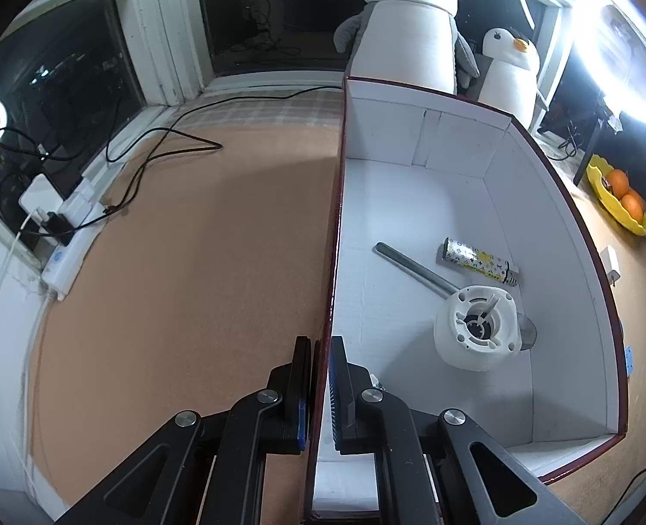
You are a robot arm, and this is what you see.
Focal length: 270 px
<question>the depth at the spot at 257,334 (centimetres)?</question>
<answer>About 19 centimetres.</answer>
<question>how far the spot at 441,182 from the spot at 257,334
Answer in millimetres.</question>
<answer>Around 256 millimetres.</answer>
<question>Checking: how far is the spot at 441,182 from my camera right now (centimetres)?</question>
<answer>28 centimetres, roughly.</answer>
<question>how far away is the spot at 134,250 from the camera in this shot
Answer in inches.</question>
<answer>It's 9 inches away.</answer>
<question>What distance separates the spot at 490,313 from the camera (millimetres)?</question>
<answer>Its depth is about 150 millimetres.</answer>
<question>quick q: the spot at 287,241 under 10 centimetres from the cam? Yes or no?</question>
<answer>No</answer>
